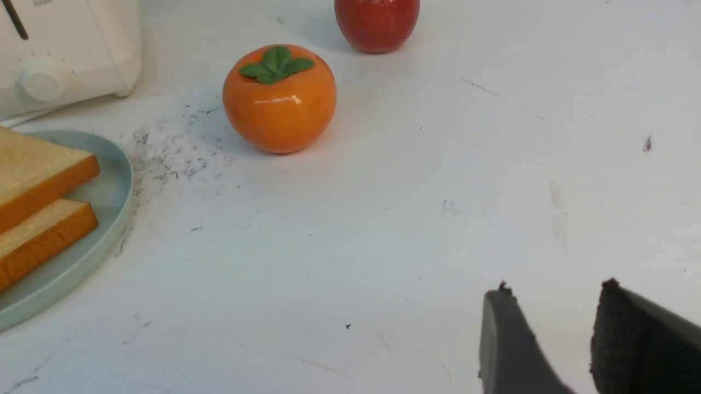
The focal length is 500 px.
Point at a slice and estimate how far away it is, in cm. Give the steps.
Position in the image: (64, 222)
Edge pixels: (26, 219), (51, 256)
Apparent span = sqrt((51 - 26)**2 + (256 - 219)**2) = 45 px
Actual span ~ 2.7 cm
Depth = focal length * actual span / apparent span = 500 * 2.7 / 45 = 30.0 cm
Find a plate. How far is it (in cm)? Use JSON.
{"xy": [40, 289], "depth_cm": 27.1}
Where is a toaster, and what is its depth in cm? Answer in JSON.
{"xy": [72, 39], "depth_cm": 40.2}
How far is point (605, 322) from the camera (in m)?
0.115
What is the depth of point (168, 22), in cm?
59.2
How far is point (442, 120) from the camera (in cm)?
40.1
